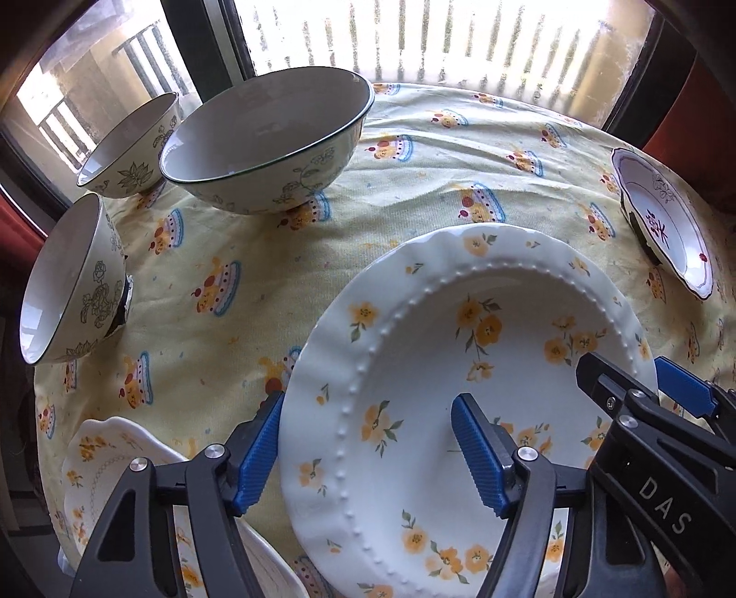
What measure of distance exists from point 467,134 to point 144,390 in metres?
0.32

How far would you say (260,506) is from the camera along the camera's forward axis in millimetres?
118

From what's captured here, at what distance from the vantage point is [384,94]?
220mm

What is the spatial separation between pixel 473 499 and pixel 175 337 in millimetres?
191

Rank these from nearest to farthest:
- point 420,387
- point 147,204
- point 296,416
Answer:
point 296,416 → point 420,387 → point 147,204

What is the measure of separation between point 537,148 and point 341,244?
0.706 feet

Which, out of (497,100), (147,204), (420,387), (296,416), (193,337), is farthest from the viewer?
(497,100)

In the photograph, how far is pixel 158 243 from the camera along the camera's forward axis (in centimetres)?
17.2

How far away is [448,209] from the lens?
6.70 inches

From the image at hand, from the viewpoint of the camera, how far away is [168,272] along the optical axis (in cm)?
16.4

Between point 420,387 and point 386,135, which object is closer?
point 420,387

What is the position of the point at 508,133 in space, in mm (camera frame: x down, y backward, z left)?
(-178, -201, -131)

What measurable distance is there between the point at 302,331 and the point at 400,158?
146 mm

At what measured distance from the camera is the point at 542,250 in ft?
0.38

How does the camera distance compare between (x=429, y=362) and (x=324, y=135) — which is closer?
(x=429, y=362)

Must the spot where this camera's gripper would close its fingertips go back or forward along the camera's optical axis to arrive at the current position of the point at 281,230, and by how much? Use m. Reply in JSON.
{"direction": "forward", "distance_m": 0.039}

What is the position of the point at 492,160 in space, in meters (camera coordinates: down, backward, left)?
(-0.130, -0.188, -0.099)

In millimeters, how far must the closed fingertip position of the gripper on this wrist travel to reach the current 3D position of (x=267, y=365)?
56

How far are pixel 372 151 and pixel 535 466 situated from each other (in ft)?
0.72

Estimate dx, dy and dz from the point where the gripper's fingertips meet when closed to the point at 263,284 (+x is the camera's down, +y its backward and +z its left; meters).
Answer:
(-0.057, -0.027, 0.063)

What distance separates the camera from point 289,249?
0.538ft

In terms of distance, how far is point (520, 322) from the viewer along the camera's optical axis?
126 mm

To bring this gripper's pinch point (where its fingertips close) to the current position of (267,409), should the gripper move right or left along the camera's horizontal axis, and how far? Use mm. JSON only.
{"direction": "left", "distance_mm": 38}

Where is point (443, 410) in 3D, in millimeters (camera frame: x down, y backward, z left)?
(40, -121, -33)

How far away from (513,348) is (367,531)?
10.5 cm

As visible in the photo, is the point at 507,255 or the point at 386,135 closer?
the point at 507,255

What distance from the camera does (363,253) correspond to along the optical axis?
0.527 feet
